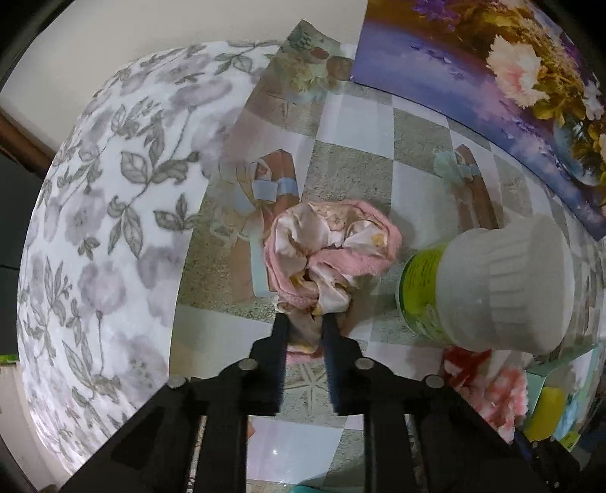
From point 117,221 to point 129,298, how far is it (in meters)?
0.065

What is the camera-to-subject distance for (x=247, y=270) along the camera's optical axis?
135 mm

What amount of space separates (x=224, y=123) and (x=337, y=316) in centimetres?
17.0

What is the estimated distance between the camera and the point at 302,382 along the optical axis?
0.131 m

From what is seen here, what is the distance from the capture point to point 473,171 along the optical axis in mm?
159

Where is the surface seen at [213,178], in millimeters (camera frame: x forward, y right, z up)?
(125, -53, 49)

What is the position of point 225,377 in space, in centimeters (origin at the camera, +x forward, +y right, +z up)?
(7.1, -2.7, -4.1)

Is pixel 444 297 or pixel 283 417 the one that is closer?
pixel 444 297

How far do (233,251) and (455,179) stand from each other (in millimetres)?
184

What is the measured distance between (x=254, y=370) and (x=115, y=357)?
0.146 m

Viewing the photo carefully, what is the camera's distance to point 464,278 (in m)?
0.073

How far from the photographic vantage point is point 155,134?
158 mm

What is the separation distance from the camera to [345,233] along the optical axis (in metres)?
0.121

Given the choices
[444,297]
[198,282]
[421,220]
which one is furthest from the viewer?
[421,220]

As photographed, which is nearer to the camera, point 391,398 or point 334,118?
point 391,398

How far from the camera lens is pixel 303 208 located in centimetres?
12.5

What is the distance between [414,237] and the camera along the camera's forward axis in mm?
148

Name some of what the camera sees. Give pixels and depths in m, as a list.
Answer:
- pink scrunchie (330, 247): 0.126 m
- white-capped bottle (489, 292): 0.059 m
- desk (352, 121): 0.162 m
